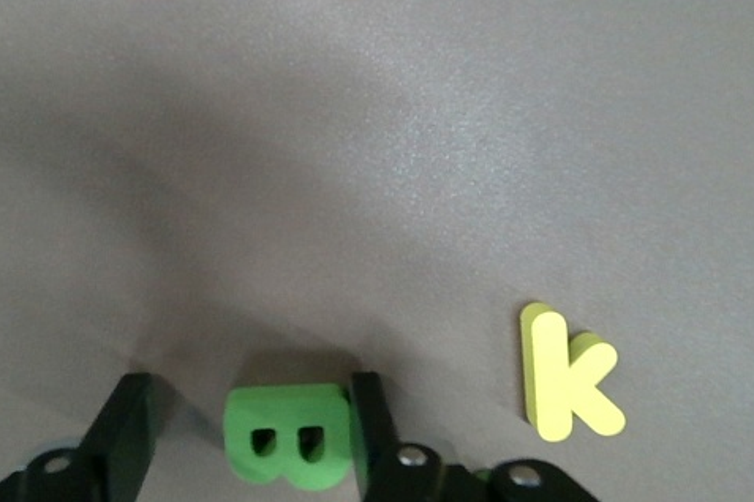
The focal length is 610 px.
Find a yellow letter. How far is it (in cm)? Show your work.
Pixel: (563, 371)
Edge pixels: (526, 374), (615, 364)
Apparent size = √((615 - 526)² + (374 - 364)²) = 90 px
Physical size ≈ 2.2 cm
Depth = focal length · physical size / apparent size = 610 · 2.2 / 90 = 14.9 cm
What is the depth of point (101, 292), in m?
0.150
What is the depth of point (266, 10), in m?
0.143
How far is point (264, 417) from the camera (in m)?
0.147
